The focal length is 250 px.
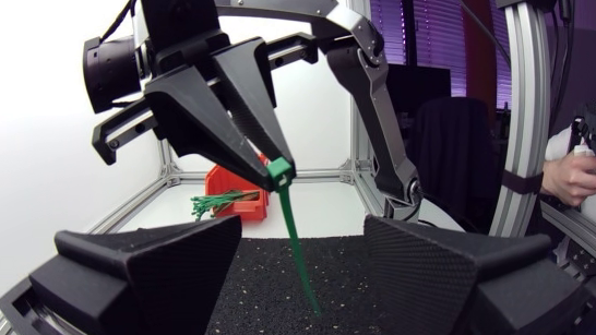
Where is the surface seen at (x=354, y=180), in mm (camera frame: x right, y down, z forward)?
(187, 45, 810)

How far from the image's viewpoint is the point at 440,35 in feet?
7.05

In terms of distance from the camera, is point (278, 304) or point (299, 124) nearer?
point (278, 304)

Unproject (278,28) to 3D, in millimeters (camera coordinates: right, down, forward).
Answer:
(-66, -460, 731)

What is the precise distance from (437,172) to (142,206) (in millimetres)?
1179

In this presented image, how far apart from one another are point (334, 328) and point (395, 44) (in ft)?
8.55

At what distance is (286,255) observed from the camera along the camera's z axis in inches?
18.10

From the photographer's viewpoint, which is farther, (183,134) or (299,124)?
(299,124)

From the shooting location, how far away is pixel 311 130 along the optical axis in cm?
84.3

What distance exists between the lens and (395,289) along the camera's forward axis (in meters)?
0.07

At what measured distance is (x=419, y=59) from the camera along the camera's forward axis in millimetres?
2281

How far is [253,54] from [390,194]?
41.1cm

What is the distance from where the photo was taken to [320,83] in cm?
79.0

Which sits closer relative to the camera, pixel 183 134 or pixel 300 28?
pixel 183 134

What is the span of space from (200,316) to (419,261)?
73mm

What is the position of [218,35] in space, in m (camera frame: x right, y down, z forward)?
(-0.049, -0.080, 0.130)

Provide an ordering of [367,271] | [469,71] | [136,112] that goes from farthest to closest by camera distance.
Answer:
1. [469,71]
2. [367,271]
3. [136,112]

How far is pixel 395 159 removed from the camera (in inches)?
16.36

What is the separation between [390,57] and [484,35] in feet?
3.39

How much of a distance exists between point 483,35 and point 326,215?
2.31 metres

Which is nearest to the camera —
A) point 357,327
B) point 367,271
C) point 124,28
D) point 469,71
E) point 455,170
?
point 357,327

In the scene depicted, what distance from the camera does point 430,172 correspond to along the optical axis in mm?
1001

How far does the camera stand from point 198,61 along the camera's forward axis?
12.8cm
